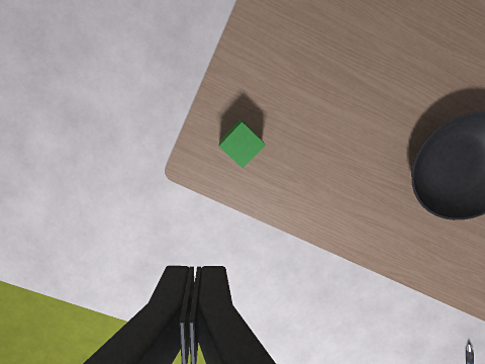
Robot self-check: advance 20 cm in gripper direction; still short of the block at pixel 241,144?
Yep.
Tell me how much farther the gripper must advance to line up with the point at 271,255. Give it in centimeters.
Only counting the approach direction, the point at 271,255 is forward of the fingertip plane by 31.2 cm.
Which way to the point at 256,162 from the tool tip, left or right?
Relative to the end effector, the point at 256,162 falls on the right.
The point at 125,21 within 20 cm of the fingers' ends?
Nope.
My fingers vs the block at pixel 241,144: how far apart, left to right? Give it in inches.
Lining my fingers up with the block at pixel 241,144 takes a sideways move of 1.2 in right.
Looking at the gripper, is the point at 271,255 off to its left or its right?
The side of the gripper that the point at 271,255 is on is the right.
